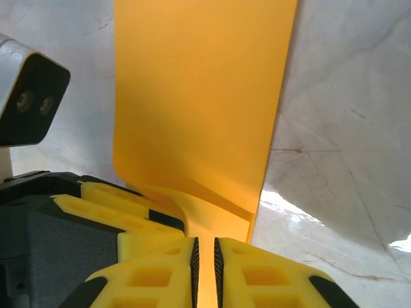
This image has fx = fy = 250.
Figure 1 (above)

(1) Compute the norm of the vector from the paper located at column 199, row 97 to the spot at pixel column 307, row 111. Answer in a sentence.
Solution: The distance from the paper located at column 199, row 97 to the spot at pixel column 307, row 111 is 4.9cm.
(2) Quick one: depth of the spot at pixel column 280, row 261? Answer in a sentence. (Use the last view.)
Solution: The camera is separated from the spot at pixel column 280, row 261 by 7.0cm.
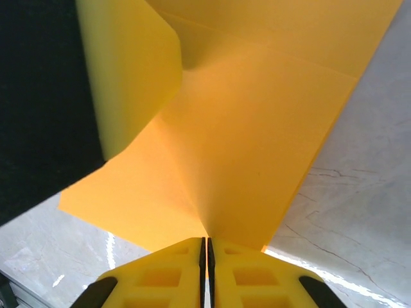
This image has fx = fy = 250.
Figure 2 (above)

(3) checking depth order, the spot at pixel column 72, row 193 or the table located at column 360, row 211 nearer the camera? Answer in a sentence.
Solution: From the camera's viewpoint, the closer of the spot at pixel column 72, row 193 and the table located at column 360, row 211 is the table located at column 360, row 211.
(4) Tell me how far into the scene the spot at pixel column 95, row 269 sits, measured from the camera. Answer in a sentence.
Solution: The camera depth at the spot at pixel column 95, row 269 is 16.8cm.
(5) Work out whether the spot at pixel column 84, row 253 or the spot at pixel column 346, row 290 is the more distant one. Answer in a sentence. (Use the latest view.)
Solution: In terms of distance to the camera, between the spot at pixel column 84, row 253 and the spot at pixel column 346, row 290 the larger belongs to the spot at pixel column 84, row 253.
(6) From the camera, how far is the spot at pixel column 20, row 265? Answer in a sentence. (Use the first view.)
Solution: In camera coordinates, the spot at pixel column 20, row 265 has a depth of 9.6cm.
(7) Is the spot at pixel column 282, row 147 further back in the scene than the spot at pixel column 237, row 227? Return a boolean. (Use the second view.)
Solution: False
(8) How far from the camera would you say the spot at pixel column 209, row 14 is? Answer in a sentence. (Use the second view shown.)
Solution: The camera sees the spot at pixel column 209, row 14 at a depth of 7.1cm.
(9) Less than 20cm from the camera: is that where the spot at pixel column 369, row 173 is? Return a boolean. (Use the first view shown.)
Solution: True
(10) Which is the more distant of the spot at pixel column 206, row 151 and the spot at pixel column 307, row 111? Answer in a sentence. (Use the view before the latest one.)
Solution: Of the spot at pixel column 206, row 151 and the spot at pixel column 307, row 111, the one farther from the camera is the spot at pixel column 206, row 151.
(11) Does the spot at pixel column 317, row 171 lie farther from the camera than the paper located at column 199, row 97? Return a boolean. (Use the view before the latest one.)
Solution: False
